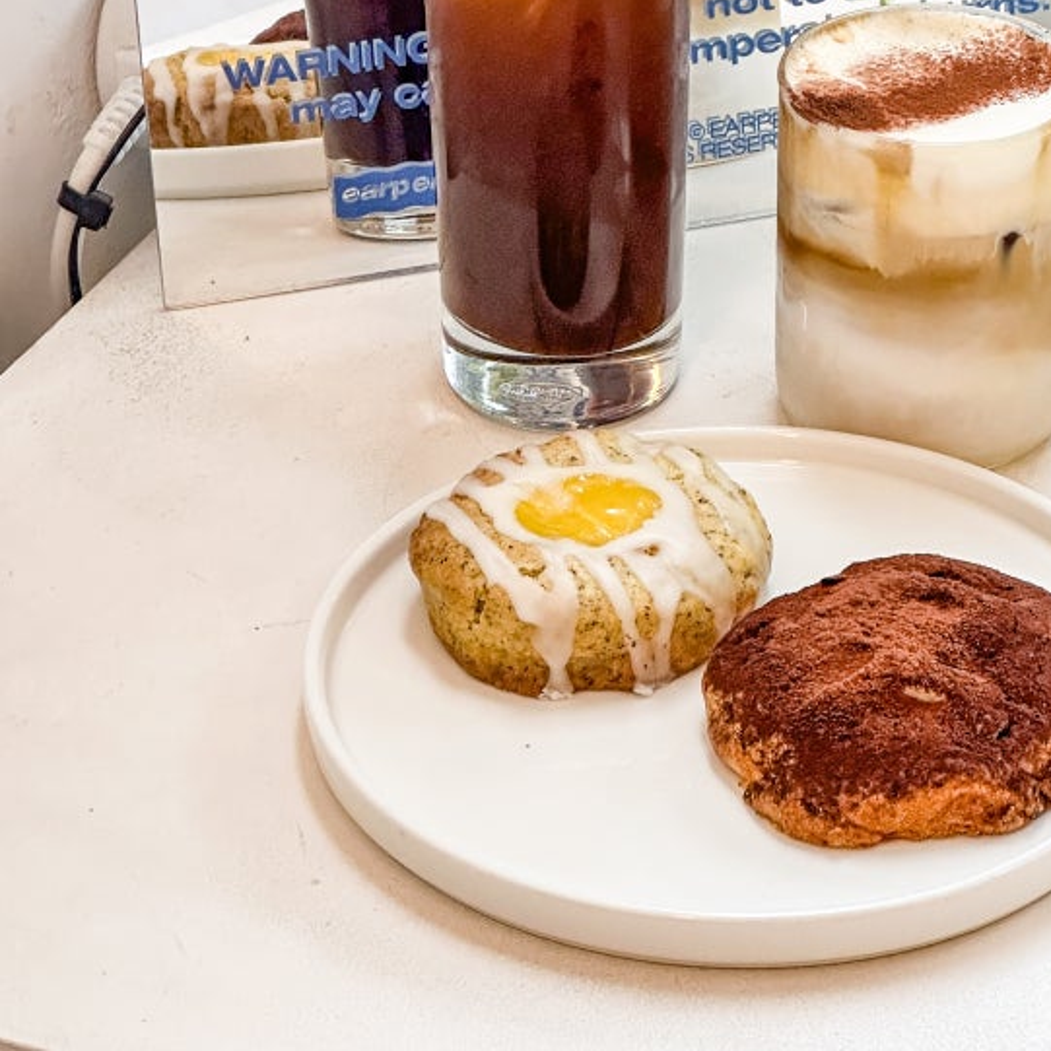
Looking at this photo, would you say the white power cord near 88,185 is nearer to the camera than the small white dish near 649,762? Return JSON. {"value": false}
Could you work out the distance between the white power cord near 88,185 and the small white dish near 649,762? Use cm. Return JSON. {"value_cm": 30.7}
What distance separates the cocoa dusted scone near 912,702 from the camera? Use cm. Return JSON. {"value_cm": 70.6}
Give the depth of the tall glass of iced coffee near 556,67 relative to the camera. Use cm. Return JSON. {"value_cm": 80.0}
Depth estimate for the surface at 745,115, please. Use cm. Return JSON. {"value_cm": 93.2}
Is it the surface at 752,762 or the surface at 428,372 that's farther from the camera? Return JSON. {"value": "surface at 428,372"}
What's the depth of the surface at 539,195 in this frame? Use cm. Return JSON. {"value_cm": 81.6}
